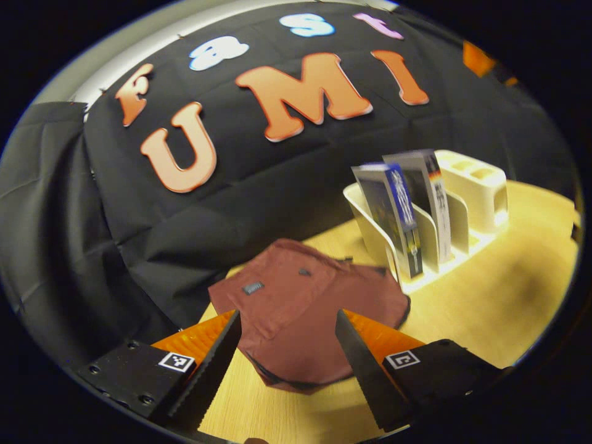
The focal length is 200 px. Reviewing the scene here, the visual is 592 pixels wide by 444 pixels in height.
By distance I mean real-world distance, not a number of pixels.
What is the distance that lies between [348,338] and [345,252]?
1.512 ft

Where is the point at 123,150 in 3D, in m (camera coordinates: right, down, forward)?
(-0.607, -0.297, 0.456)

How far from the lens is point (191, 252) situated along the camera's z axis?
652 millimetres

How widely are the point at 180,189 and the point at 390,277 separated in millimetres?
628

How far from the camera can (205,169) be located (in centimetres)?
54.6

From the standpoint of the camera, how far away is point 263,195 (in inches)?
24.44

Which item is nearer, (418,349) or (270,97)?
(418,349)

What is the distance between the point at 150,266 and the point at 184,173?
1.490ft

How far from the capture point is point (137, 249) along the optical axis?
58.3 centimetres

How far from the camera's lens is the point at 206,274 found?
72.7cm

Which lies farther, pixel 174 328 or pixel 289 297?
pixel 174 328

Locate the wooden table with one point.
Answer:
(482, 302)

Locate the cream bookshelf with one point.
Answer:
(476, 190)

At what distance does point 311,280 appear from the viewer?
39.4cm

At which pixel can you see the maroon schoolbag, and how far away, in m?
(309,308), 0.329 m

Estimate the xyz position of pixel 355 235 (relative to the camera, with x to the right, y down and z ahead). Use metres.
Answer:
(0.193, 0.048, 0.617)

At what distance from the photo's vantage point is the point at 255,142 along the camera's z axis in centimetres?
54.5

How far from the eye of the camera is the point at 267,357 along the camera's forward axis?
248mm

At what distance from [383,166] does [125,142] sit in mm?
794

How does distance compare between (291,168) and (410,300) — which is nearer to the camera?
(410,300)
